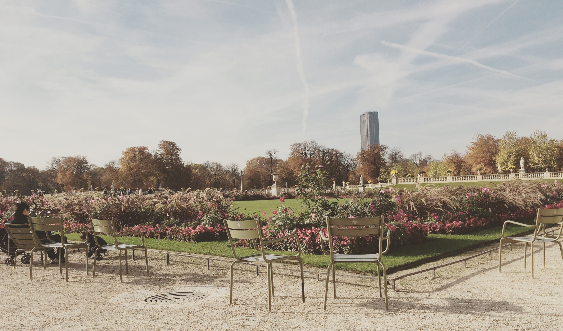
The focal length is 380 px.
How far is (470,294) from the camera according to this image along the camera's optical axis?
489 cm

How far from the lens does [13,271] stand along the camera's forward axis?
284 inches

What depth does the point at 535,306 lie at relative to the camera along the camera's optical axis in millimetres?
4324

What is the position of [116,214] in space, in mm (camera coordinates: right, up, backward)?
(-5616, -1657, -12828)

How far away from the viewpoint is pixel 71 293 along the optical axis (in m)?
5.42

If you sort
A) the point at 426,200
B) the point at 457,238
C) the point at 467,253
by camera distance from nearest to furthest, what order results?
the point at 467,253 → the point at 457,238 → the point at 426,200

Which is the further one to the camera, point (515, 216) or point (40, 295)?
point (515, 216)

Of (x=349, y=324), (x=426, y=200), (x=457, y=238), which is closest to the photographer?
(x=349, y=324)

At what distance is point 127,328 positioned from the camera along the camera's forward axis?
12.7ft

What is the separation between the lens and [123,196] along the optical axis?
541 inches

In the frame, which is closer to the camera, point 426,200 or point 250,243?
point 250,243

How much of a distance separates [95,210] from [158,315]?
10.0 metres

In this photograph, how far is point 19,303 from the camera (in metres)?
4.95

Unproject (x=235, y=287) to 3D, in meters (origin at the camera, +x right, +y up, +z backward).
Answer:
(-0.67, -1.79, -5.56)

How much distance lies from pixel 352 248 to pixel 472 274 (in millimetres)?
2191

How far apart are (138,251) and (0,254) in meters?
3.42

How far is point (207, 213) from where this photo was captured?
464 inches

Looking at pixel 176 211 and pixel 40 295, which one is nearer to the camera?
pixel 40 295

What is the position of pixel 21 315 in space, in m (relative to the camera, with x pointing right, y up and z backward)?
(-3.05, -1.76, -4.42)

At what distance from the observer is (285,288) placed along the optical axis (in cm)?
545

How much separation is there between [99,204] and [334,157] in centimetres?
5742

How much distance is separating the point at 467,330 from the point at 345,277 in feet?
8.00

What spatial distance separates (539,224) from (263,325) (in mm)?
4682
